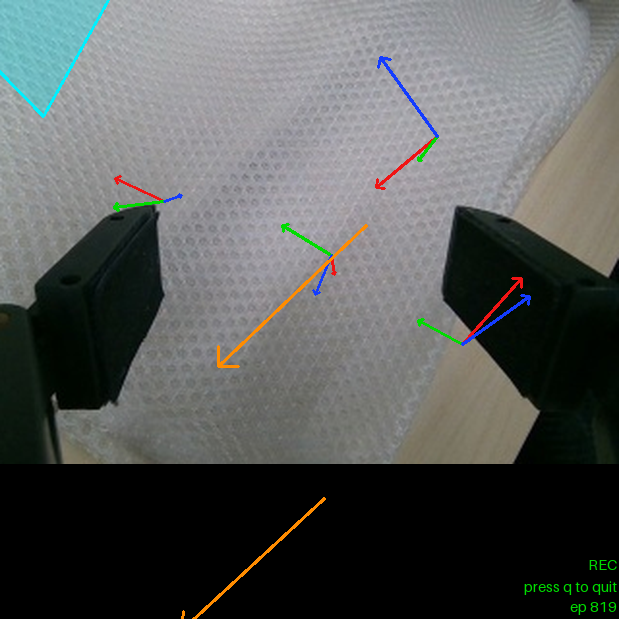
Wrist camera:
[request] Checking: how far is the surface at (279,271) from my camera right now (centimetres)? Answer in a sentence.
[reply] The range from the camera to the surface at (279,271) is 14.0 cm.
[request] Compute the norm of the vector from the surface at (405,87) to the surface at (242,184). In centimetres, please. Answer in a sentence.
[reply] Measured in 3D, the distance from the surface at (405,87) to the surface at (242,184) is 7.5 cm.
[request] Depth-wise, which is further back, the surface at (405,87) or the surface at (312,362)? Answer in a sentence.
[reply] Looking at the surface at (405,87) and the surface at (312,362), the one further back is the surface at (405,87).
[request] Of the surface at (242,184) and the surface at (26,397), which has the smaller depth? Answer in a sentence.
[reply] Of the surface at (242,184) and the surface at (26,397), the shallower in depth is the surface at (26,397).
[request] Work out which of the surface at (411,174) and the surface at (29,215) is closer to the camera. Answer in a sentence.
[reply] Weighing the surface at (411,174) against the surface at (29,215) for camera distance, the nearer is the surface at (29,215).
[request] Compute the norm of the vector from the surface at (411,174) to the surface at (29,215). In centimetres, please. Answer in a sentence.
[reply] The distance separating the surface at (411,174) and the surface at (29,215) is roughly 13.0 cm.
